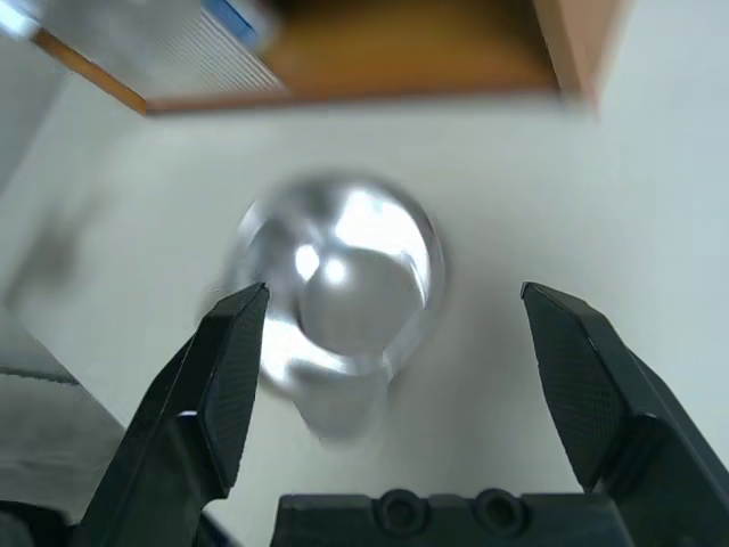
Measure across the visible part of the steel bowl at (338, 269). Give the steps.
Real size ~ 12.4 cm
Opposite edges: (270, 382), (390, 185)
Size in pixels = sqrt((390 - 270)**2 + (382 - 185)**2) = 231 px
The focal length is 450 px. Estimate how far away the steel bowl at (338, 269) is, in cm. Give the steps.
Depth = focal length * real size / size in pixels = 450 * 12.4 / 231 = 24.2 cm
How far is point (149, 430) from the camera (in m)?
0.065
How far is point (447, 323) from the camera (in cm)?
19.5
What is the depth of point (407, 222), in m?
0.226
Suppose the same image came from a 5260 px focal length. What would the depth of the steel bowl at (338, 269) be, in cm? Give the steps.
Depth = focal length * real size / size in pixels = 5260 * 12.4 / 231 = 282.4 cm
